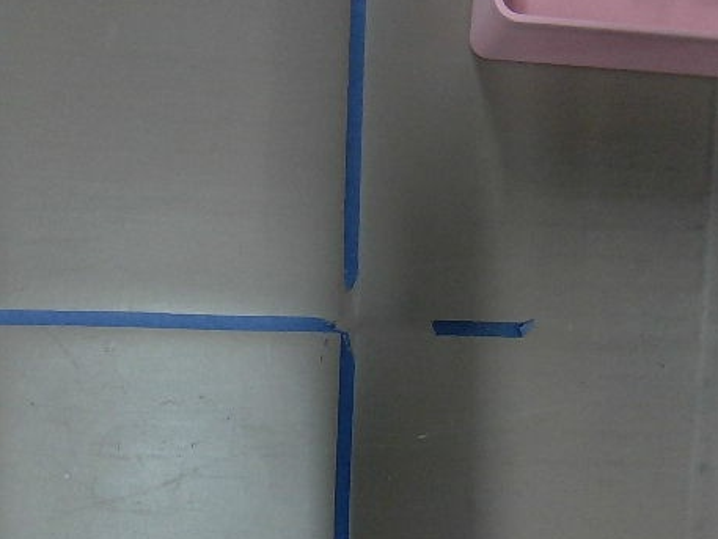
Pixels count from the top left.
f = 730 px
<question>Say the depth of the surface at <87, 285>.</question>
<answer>473 millimeters</answer>
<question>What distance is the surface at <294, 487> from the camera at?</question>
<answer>484 millimeters</answer>
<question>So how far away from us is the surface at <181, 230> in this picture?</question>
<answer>476 millimeters</answer>
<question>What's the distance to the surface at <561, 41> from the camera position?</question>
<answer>430 millimeters</answer>
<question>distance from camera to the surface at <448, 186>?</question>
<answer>487 millimeters</answer>
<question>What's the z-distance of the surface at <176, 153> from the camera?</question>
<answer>475 millimeters</answer>
